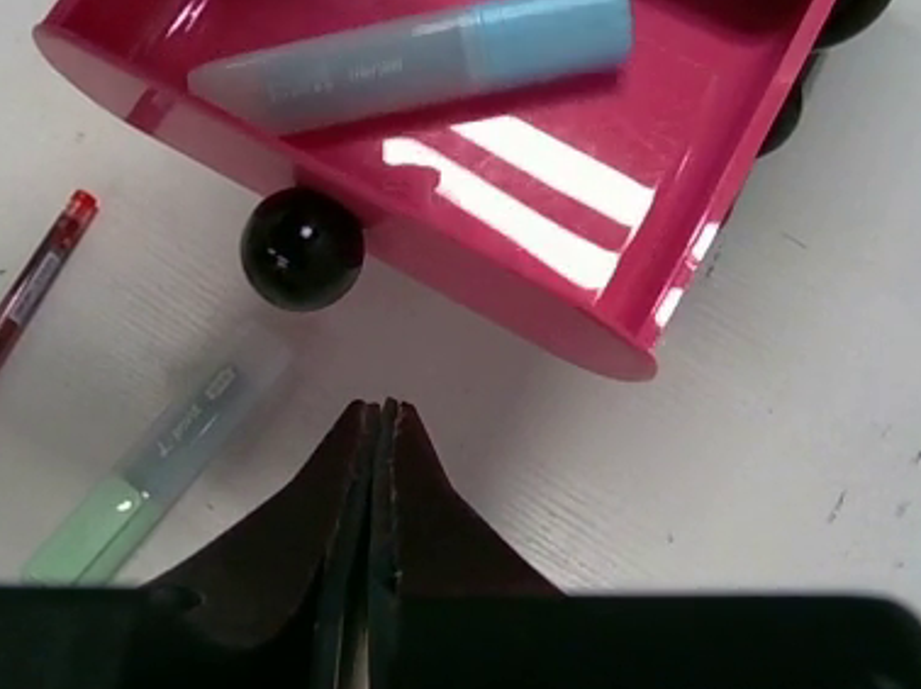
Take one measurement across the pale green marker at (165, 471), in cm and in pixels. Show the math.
True size ~ 2.3 cm
Endpoints: (137, 446), (186, 490)
Size in pixels = sqrt((186 - 137)**2 + (490 - 446)**2) = 66 px
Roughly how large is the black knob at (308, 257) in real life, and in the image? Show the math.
True size ~ 3.0 cm
Endpoints: (258, 206), (344, 293)
Size in pixels = sqrt((344 - 258)**2 + (293 - 206)**2) = 122 px
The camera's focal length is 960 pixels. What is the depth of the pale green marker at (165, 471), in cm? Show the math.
Depth = focal length * true size / size in pixels = 960 * 2.3 / 66 = 33.5 cm
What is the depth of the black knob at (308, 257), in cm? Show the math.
Depth = focal length * true size / size in pixels = 960 * 3.0 / 122 = 23.6 cm
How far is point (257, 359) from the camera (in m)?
0.351
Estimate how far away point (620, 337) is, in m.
0.216
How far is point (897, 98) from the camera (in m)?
0.429
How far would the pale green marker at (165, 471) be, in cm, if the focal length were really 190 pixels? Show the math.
Depth = focal length * true size / size in pixels = 190 * 2.3 / 66 = 6.6 cm
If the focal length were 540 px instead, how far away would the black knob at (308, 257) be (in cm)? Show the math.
Depth = focal length * true size / size in pixels = 540 * 3.0 / 122 = 13.3 cm
